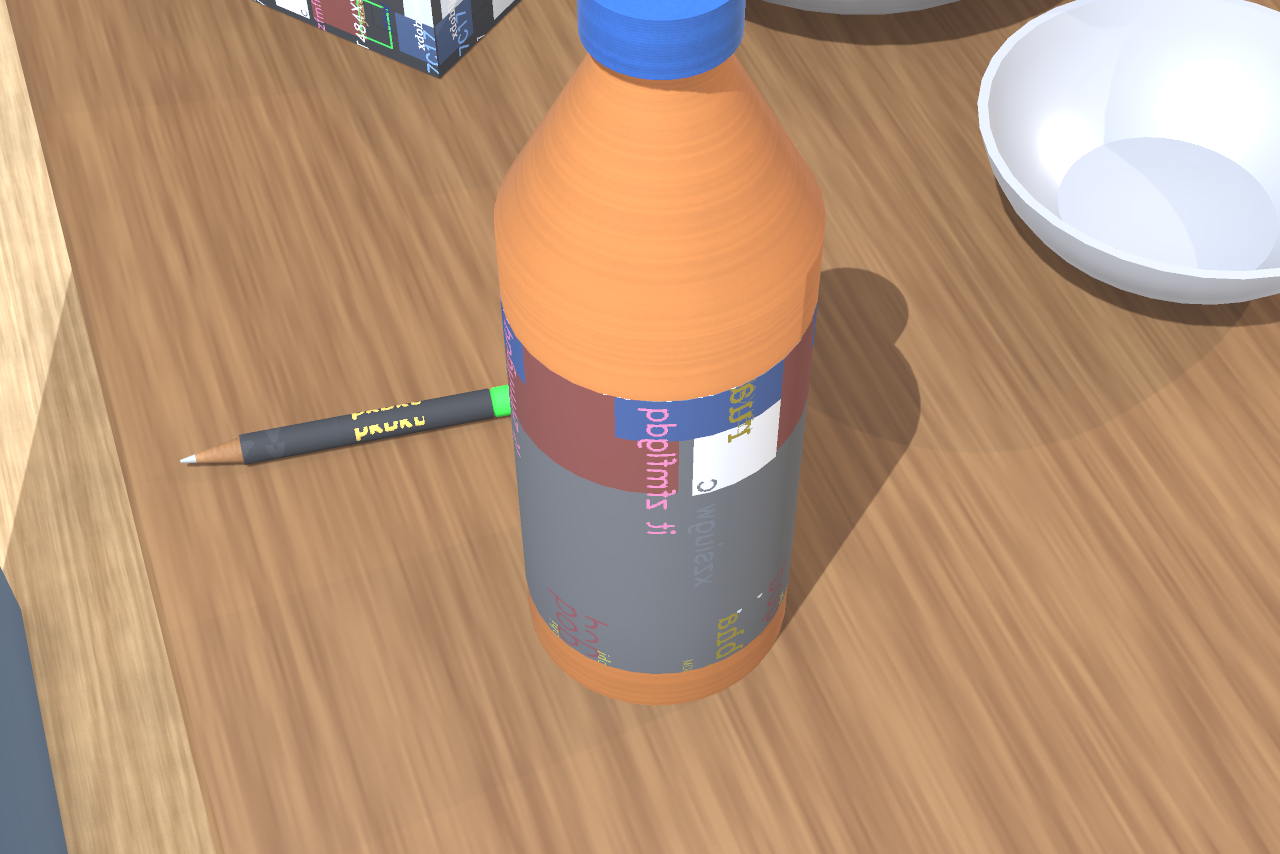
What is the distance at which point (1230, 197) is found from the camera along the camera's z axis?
1.830 feet

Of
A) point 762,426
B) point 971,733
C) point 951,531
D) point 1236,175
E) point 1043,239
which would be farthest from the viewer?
point 1236,175

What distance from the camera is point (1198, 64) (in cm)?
57.1

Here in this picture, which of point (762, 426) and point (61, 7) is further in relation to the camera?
point (61, 7)

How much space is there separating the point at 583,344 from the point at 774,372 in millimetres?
41

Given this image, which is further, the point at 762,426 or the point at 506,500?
the point at 506,500

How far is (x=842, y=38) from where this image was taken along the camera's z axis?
0.612 metres

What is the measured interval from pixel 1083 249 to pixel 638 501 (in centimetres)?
17.8

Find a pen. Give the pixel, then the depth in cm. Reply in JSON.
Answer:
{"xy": [359, 427], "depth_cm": 49.8}

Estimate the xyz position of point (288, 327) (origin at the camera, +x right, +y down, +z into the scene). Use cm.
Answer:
(-10.2, -2.9, 53.1)

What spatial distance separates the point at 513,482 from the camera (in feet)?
1.625

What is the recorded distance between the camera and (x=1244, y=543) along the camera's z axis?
482 millimetres

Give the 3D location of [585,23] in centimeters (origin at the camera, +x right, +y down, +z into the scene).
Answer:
(-1.0, -7.1, 32.1)

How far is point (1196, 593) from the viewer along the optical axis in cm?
47.2

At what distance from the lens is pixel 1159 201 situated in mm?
557

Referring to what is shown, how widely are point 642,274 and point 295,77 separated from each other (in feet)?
0.970

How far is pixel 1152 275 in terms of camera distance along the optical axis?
494mm

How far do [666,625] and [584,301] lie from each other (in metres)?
0.105

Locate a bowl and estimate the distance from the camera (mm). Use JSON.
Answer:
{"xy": [1145, 143], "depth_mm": 573}
